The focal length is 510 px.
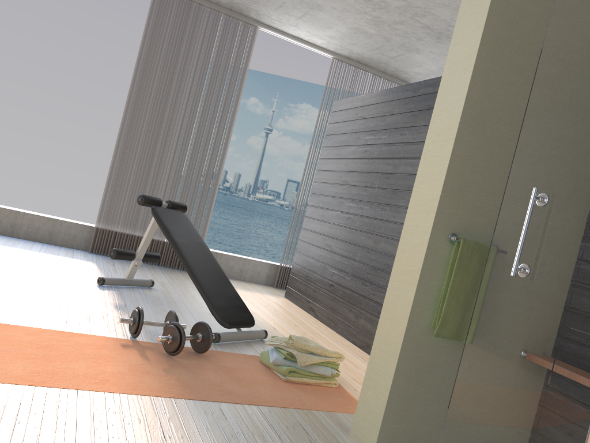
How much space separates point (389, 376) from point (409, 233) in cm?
62

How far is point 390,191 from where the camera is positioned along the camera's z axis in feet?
13.3

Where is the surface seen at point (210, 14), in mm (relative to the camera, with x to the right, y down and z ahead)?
(-878, -2156, 5318)

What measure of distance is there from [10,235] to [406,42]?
423 cm

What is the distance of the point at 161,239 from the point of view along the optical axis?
536 cm

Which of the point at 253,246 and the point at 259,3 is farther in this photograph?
the point at 253,246

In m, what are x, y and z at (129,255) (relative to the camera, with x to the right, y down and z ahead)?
(-1.27, 0.26, 3.91)

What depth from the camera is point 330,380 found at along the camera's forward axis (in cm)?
283

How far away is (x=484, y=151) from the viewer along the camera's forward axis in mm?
2179

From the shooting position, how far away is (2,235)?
4.84 metres

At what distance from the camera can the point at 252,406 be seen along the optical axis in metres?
2.30

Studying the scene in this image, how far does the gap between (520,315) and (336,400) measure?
129cm

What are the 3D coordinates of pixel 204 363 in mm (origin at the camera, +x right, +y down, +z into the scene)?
(-479, 751, 2712)

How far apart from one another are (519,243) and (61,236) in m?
4.54

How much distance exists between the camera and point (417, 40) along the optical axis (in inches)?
191

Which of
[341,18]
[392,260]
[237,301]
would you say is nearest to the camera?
[237,301]

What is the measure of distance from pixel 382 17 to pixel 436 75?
4.67ft

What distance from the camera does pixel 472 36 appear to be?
216cm

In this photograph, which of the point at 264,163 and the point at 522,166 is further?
the point at 264,163

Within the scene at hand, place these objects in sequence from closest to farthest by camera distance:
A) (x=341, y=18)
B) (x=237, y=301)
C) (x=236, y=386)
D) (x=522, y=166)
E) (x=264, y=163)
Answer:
1. (x=522, y=166)
2. (x=236, y=386)
3. (x=237, y=301)
4. (x=341, y=18)
5. (x=264, y=163)

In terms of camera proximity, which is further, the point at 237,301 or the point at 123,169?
the point at 123,169

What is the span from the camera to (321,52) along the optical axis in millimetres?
5794

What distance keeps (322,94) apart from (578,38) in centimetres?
3402
